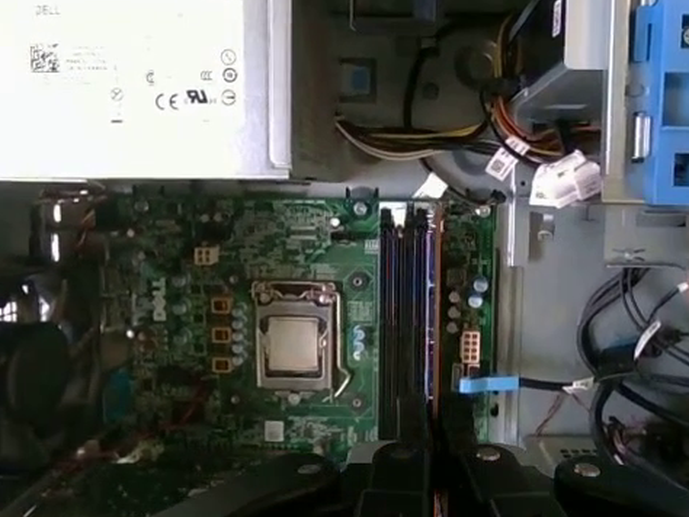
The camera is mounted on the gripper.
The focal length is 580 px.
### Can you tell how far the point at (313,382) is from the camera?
35.1 centimeters

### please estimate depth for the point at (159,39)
19.7 centimeters

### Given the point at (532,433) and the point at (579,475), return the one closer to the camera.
The point at (579,475)

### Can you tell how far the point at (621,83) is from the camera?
17.6 centimeters

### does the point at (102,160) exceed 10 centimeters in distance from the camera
Yes

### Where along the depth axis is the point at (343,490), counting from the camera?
11.1 centimeters

